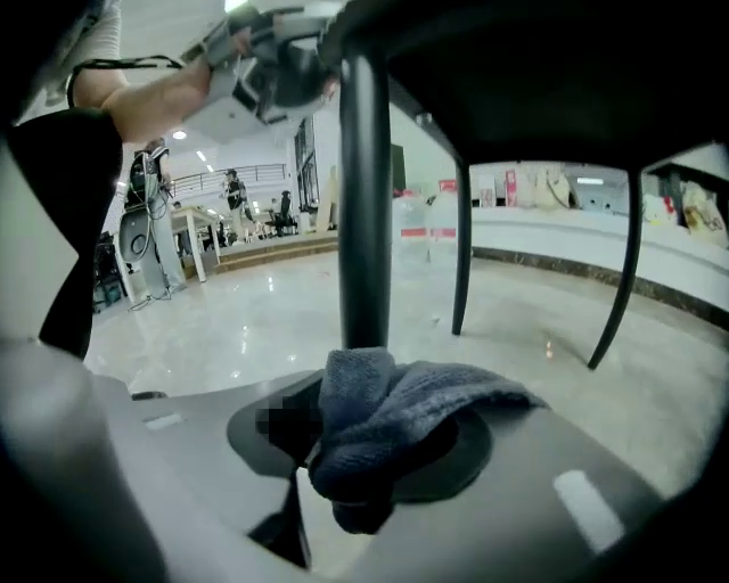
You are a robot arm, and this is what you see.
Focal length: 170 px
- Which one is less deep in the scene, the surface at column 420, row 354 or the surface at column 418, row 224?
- The surface at column 420, row 354.
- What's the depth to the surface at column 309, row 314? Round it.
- 57 cm.
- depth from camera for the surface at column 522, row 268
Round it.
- 86 cm.
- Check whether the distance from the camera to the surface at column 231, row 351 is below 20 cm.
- No.
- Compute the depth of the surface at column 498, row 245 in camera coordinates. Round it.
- 105 cm.
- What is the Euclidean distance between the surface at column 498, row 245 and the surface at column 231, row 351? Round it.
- 158 cm.
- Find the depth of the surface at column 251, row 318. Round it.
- 57 cm.
